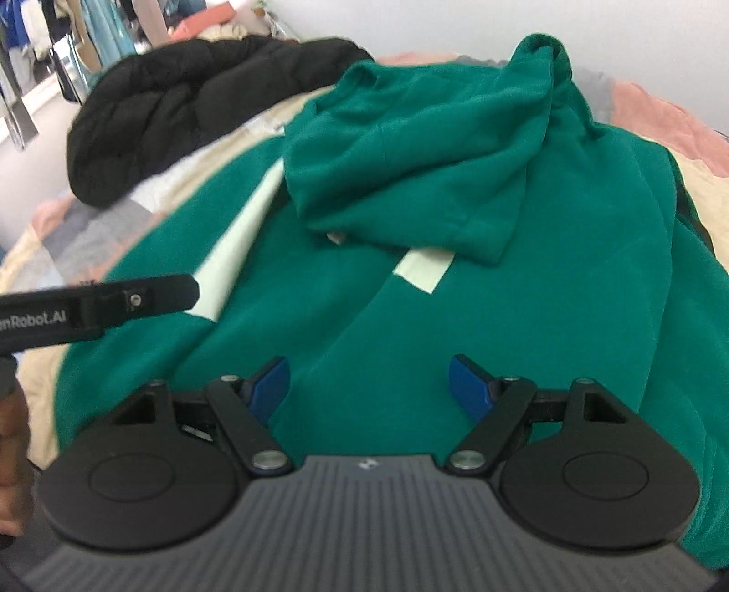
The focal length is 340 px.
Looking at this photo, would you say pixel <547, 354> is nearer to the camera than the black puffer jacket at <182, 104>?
Yep
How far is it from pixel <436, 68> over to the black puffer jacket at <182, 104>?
42.9 centimetres
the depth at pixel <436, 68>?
35.4 centimetres
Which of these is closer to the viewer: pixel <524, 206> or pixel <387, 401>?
Pixel <387, 401>
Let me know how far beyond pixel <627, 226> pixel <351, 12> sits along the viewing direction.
107.0 centimetres
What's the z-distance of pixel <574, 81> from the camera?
35.0 centimetres
